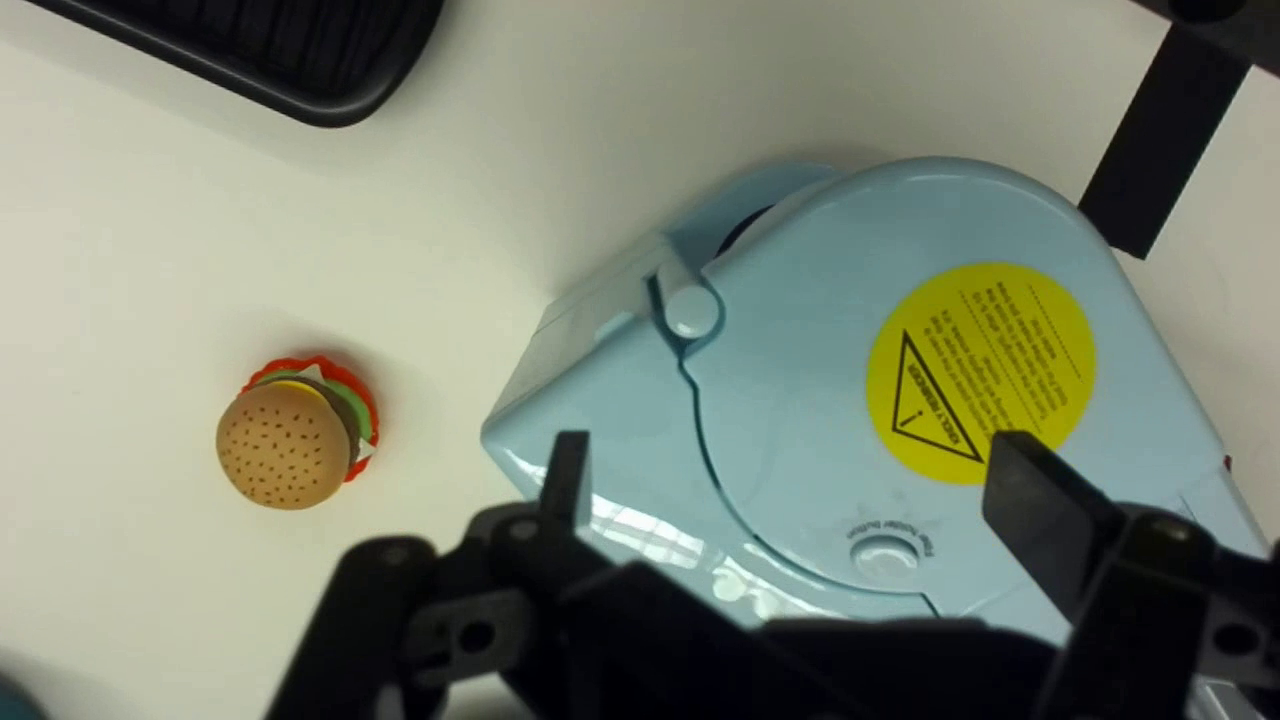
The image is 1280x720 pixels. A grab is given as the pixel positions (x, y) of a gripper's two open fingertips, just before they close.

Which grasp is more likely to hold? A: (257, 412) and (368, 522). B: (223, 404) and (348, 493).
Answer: B

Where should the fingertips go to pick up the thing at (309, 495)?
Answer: [[235, 374], [364, 487]]

